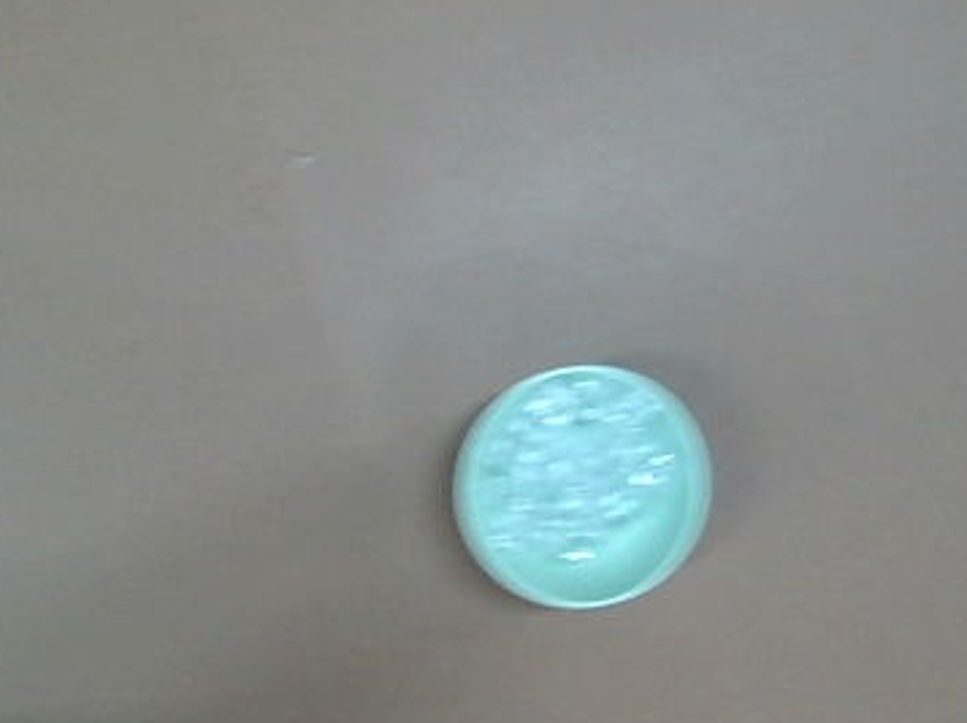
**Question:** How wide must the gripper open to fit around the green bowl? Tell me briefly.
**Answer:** About 14.3 cm across.

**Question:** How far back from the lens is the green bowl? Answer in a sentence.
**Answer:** It's 59.9 cm away.

